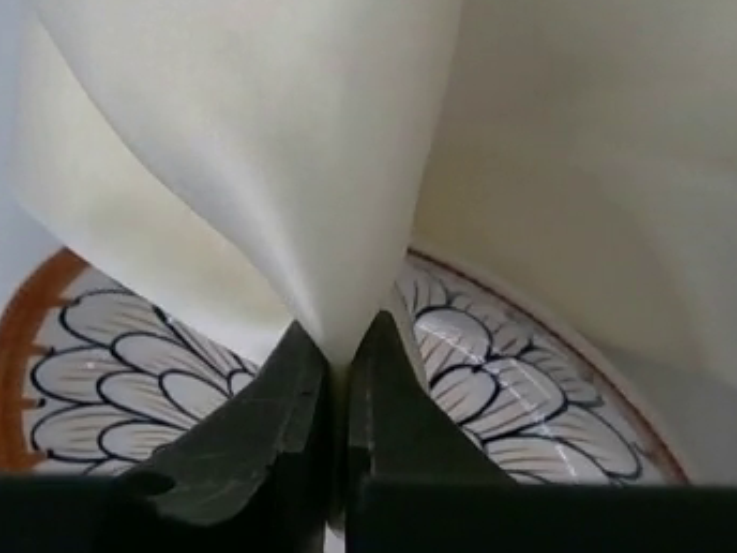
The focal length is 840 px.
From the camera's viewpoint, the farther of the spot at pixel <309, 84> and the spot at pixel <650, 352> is the spot at pixel <650, 352>.
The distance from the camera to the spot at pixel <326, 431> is 0.093 m.
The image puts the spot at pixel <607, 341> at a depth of 0.204 m.
